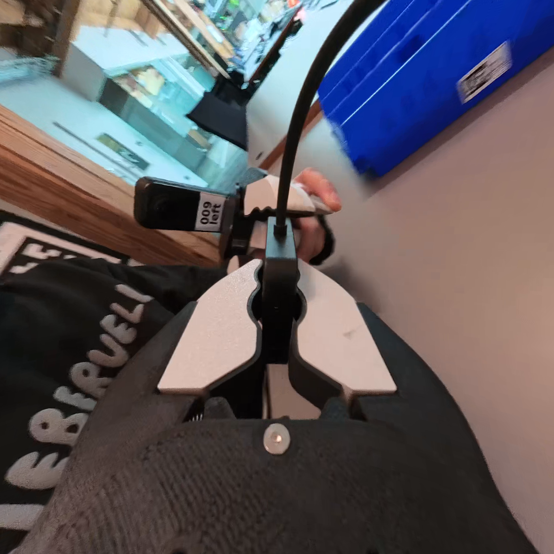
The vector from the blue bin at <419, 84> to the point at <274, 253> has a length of 292 mm.
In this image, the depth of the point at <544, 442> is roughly 137 mm.
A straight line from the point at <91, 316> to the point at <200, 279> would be 170 mm long.
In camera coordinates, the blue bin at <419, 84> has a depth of 248 mm.
